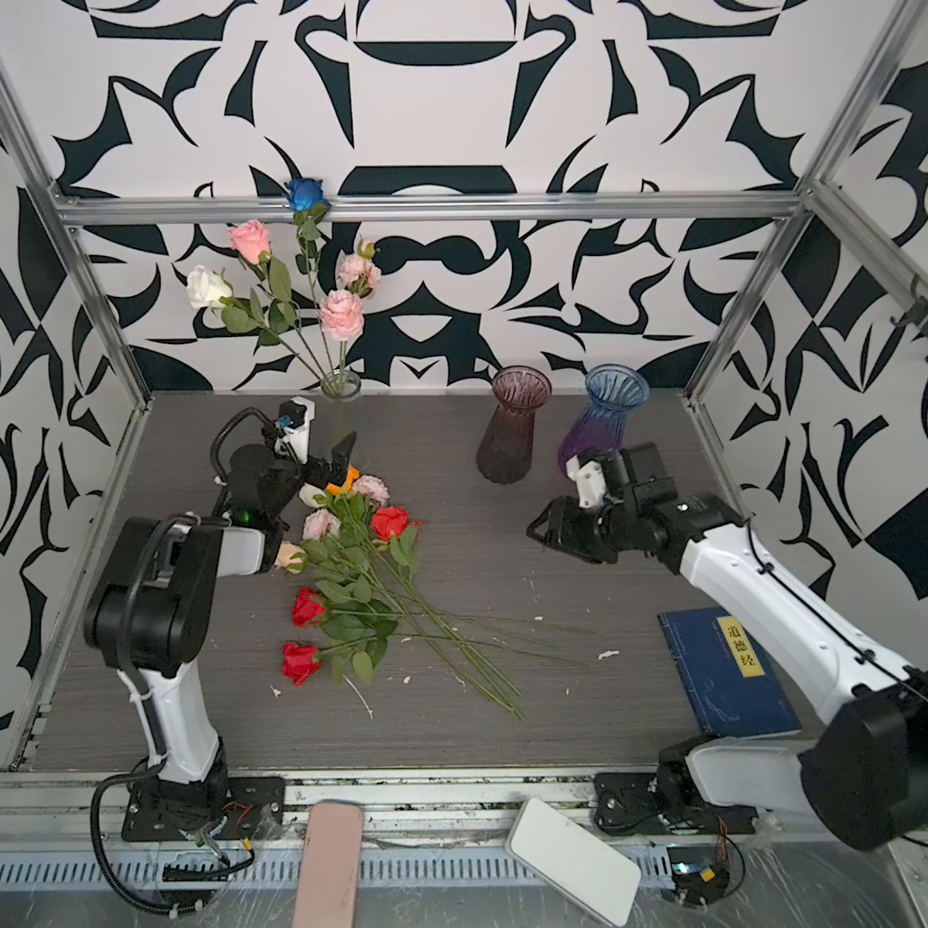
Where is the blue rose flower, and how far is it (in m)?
(307, 196), 0.884 m
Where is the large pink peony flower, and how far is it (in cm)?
(341, 312), 88.1 cm
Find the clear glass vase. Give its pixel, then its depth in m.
(339, 384), 0.999 m
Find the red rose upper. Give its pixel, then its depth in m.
(389, 523), 0.978 m
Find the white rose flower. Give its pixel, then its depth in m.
(206, 288), 0.766 m
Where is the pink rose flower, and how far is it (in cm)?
(253, 239), 84.2 cm
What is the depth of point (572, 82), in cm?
83.4
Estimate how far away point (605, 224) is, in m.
1.01
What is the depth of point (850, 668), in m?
0.44
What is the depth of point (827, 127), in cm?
88.5
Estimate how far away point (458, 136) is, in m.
0.89
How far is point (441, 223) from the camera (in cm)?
100.4
